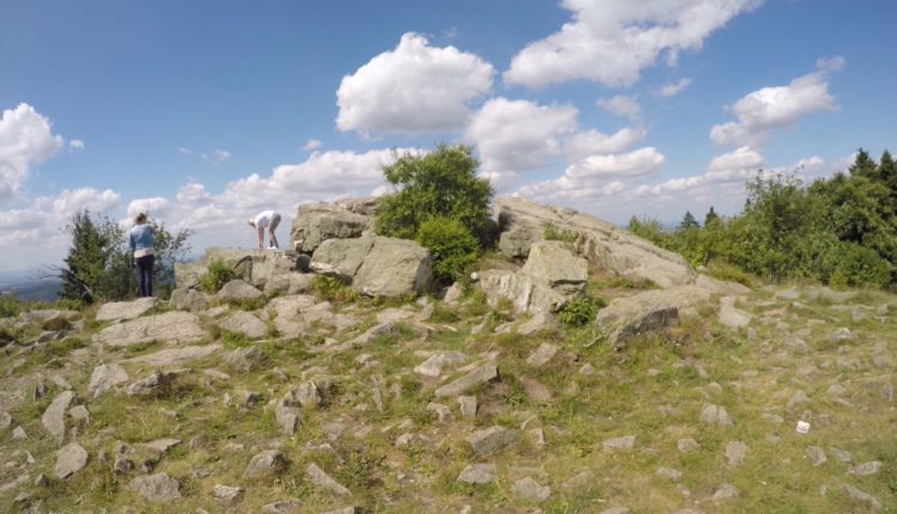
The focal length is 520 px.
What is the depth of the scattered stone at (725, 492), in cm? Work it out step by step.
Endpoints: (711, 496), (739, 490)
Actual size ~ 35.0 cm
Apparent size = sqrt((739 - 711)**2 + (496 - 490)**2) = 29 px
Depth = focal length * actual size / apparent size = 520 * 35.0 / 29 = 627.6 cm
